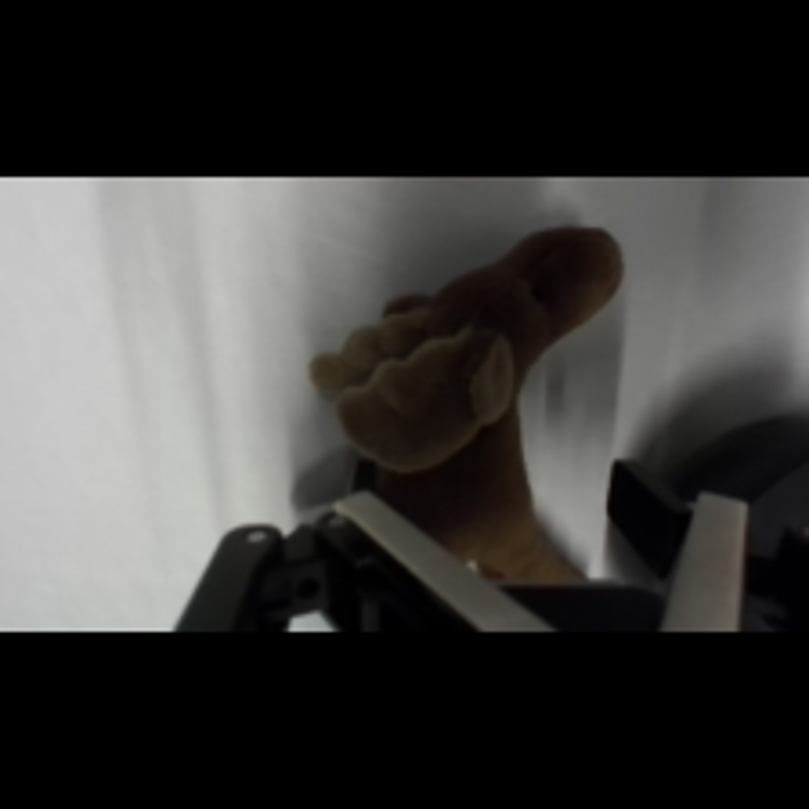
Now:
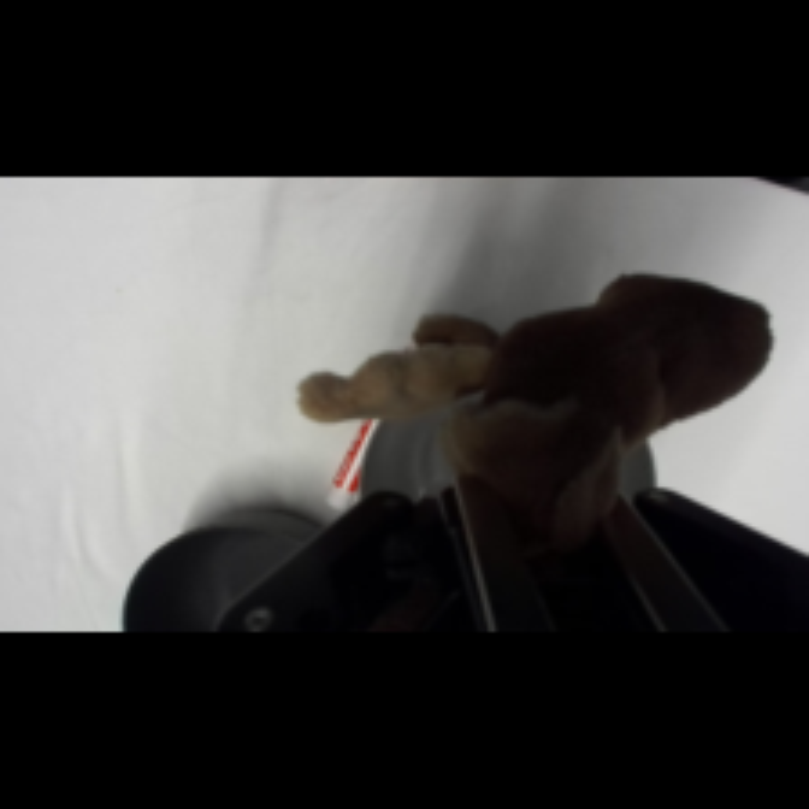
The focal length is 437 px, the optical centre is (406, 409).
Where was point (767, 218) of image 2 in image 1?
out of view
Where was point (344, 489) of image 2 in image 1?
out of view
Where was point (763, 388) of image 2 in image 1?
out of view
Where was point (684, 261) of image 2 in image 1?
out of view
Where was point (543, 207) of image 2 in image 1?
out of view
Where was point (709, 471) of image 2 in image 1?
out of view
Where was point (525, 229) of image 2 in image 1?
out of view
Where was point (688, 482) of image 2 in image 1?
out of view
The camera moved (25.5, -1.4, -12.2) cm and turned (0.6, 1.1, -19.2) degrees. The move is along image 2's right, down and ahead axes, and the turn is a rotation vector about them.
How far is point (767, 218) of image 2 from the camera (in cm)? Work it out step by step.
Same point in image 1: out of view, so can't triangulate
Depth ~ 27.3 cm
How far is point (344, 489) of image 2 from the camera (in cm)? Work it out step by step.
Same point in image 1: out of view, so can't triangulate
Depth ~ 31.9 cm
